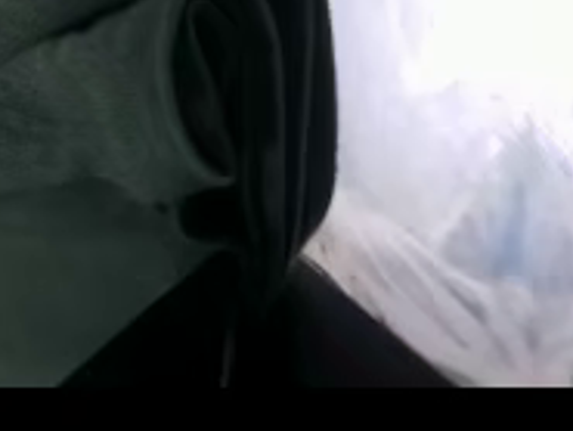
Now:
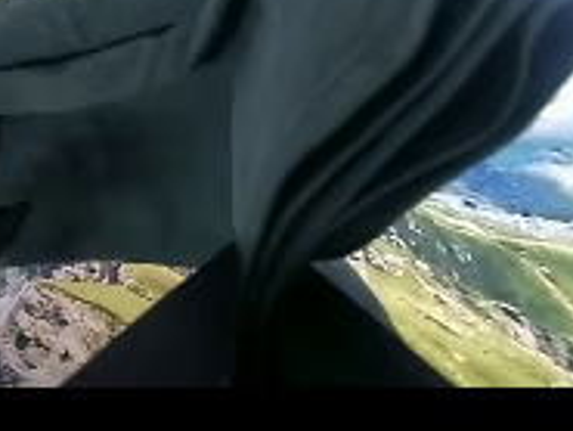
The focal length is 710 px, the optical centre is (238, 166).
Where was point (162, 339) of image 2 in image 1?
on the gripper
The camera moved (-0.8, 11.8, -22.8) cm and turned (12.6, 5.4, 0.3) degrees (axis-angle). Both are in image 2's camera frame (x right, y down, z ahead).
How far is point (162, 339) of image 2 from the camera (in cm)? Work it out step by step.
In image 1: it moves with the camera, so can't triangulate
Depth by eye ~ 13.2 cm
